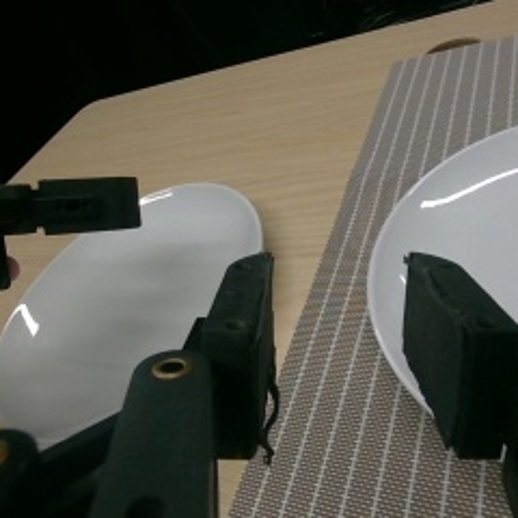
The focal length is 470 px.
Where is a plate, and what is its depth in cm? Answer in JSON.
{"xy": [111, 307], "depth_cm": 32.9}
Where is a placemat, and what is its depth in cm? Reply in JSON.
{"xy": [365, 465], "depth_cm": 19.3}
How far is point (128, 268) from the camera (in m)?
0.35
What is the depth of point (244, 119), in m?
0.46
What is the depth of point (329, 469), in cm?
19.8
